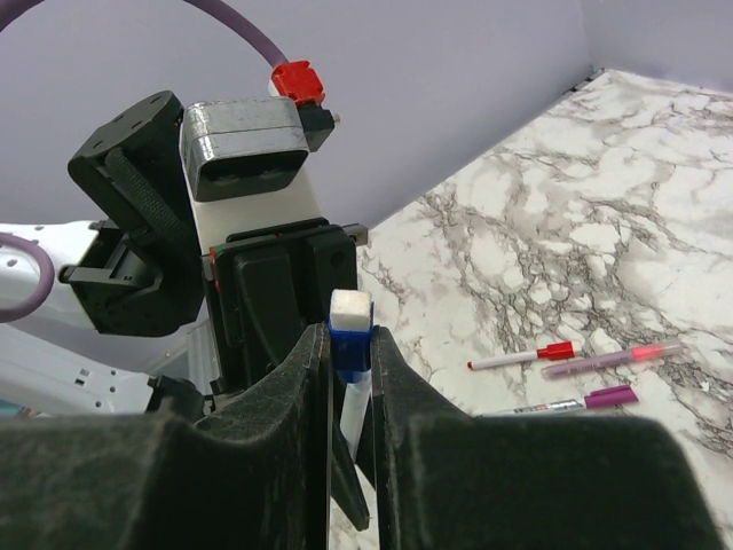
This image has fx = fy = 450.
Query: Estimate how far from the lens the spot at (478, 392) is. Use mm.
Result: 458mm.
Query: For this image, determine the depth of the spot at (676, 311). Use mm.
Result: 416mm.
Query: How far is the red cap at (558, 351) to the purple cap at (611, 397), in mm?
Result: 63mm.
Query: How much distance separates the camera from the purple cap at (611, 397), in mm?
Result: 385mm.
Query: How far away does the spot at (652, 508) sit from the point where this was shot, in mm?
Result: 30mm.
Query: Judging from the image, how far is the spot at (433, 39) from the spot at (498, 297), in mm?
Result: 393mm.
